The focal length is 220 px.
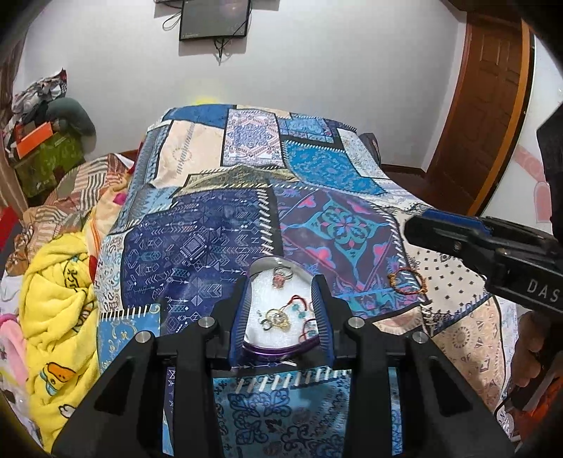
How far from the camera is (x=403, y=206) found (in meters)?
0.419

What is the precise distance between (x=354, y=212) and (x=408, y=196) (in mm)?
291

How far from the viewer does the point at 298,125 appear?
27.03 inches

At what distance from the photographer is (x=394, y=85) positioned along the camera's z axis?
126.7 centimetres

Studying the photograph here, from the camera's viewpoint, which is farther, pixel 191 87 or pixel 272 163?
pixel 191 87

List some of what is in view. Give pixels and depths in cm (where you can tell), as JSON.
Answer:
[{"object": "red cord bracelet", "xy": [408, 281]}, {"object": "patchwork bedspread", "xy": [225, 218], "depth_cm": 26.6}, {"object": "dark screen", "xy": [214, 19]}, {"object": "heart-shaped jewelry box", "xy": [281, 309], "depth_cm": 18.8}, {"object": "ring", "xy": [281, 276]}, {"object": "yellow blanket", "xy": [59, 289]}]

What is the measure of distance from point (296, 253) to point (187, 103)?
1337mm

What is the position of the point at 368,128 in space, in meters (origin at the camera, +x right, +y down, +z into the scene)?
(0.696, -0.794, 1.525)

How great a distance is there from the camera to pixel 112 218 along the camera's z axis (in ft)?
1.131

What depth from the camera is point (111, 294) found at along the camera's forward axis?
204 mm

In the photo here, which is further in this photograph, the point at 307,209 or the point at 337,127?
the point at 337,127

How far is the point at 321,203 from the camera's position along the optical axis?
12.58 inches

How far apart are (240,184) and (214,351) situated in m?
0.294

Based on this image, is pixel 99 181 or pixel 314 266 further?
pixel 99 181

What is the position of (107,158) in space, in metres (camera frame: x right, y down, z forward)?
(-0.755, -0.294, 0.667)

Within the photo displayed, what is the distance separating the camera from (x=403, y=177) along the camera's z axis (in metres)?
1.847

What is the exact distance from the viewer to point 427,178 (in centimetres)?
184.6

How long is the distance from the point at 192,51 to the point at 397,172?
2033 millimetres
